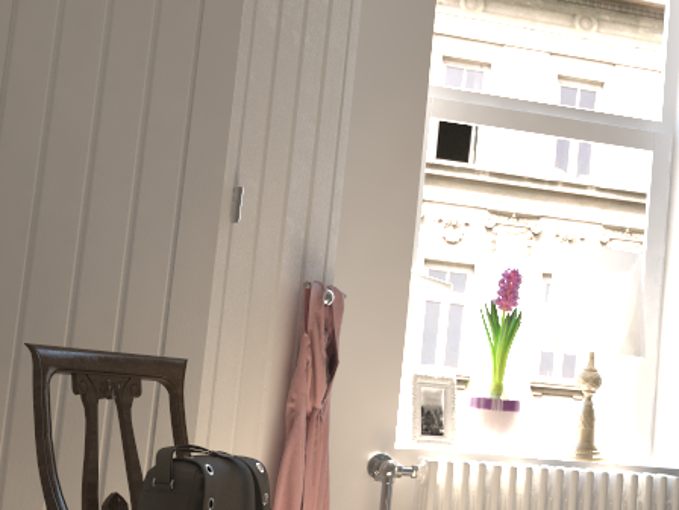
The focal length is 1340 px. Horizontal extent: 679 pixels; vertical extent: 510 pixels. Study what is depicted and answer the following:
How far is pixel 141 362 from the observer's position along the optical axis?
113 inches

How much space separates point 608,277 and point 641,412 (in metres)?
0.57

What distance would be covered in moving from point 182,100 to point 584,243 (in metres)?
1.68

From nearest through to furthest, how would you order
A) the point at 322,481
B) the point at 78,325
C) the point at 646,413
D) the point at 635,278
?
the point at 78,325, the point at 322,481, the point at 635,278, the point at 646,413

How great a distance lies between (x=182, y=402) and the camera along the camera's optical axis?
2.95 meters

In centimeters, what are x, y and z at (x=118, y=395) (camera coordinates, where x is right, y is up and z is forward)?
(-45, -29, 281)

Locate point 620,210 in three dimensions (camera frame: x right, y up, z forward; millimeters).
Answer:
(935, 149, 4383)

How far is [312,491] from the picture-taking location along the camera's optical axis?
11.3ft

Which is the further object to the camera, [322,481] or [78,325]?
[322,481]

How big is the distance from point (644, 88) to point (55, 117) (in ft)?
7.13

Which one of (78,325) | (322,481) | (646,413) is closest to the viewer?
(78,325)

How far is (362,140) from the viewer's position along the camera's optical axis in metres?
3.94

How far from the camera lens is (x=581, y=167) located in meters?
4.36

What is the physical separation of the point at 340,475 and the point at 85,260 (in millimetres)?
1132

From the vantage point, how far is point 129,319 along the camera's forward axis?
10.2 ft

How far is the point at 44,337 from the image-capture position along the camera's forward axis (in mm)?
3074

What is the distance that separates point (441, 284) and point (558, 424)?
0.61 metres

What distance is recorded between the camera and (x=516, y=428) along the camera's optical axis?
13.3 ft

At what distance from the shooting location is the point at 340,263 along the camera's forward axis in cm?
390

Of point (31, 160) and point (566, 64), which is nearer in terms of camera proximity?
point (31, 160)

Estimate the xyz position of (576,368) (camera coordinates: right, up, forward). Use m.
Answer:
(0.77, -0.37, 4.31)

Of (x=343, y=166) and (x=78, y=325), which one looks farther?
(x=343, y=166)

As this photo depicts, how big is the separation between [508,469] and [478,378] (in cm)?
48
